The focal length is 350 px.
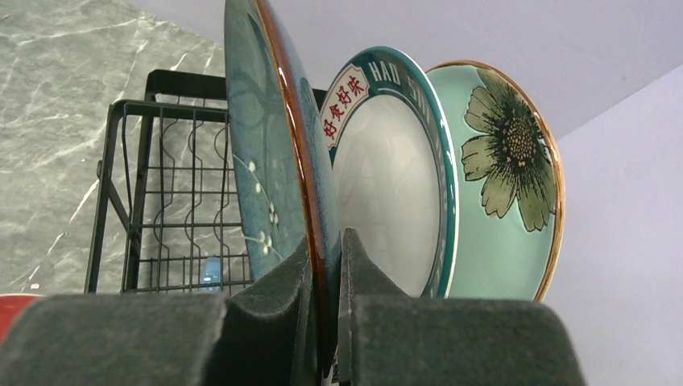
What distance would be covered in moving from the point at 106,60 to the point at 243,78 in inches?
17.93

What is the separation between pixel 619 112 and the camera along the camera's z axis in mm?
535

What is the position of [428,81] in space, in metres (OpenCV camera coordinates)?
(0.036, -0.049, 0.155)

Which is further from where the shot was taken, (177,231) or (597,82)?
(597,82)

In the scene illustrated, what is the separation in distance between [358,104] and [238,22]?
0.10 m

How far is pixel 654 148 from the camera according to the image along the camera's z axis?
1.530ft

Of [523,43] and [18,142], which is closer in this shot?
[18,142]

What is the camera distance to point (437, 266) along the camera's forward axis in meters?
0.15

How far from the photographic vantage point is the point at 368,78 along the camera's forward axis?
22.6 centimetres

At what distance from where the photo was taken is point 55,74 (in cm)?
48.6

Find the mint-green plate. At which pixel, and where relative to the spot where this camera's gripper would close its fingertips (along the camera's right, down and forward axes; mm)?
(507, 185), offset (101, -22, 58)

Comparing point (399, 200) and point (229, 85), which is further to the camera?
point (229, 85)

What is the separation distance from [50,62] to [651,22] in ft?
2.66

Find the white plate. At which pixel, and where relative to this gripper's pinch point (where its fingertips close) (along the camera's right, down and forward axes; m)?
(387, 185), offset (0.030, -0.022, 0.069)

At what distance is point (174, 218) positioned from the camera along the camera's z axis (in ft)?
1.53

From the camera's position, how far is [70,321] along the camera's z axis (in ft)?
0.11

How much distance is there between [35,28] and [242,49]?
20.76 inches

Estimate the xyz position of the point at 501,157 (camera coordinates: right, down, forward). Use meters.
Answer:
(0.094, -0.021, 0.213)

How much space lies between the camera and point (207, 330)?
0.03 metres
